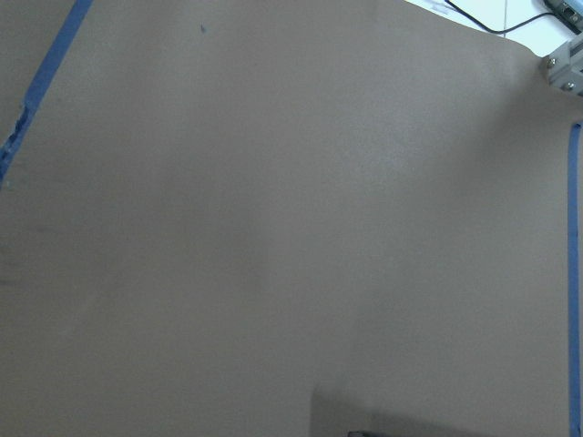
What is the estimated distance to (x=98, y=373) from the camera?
0.22 metres

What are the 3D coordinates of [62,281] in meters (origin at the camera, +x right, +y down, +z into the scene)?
(-0.126, 0.033, 0.232)

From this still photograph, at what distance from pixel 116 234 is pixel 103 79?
10.3 centimetres

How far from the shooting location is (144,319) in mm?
237

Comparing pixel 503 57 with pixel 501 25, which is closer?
pixel 503 57

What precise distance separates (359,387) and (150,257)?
14.7 centimetres

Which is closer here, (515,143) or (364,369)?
(364,369)

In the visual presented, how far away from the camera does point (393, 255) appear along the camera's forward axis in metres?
0.29

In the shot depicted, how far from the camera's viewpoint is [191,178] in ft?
0.88

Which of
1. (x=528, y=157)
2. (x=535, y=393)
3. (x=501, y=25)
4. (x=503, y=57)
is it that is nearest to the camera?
(x=535, y=393)

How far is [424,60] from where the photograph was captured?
1.138ft

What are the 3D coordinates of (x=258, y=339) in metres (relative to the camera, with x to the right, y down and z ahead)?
(-0.020, 0.070, 0.250)

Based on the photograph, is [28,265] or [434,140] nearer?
[28,265]

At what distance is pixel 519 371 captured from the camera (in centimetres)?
28.9

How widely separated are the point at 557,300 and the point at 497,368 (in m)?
0.08

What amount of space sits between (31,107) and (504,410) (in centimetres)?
35.4

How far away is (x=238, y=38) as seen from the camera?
0.31 meters

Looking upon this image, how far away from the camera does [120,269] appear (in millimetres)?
242

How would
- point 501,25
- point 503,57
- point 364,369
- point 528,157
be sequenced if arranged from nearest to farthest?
point 364,369 < point 528,157 < point 503,57 < point 501,25

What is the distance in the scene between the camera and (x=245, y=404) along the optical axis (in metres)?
0.24

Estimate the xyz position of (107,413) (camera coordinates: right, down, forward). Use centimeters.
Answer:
(-9.6, 10.0, 22.0)

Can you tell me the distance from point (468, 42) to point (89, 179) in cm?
32.4

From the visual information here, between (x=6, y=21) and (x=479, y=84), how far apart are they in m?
0.35
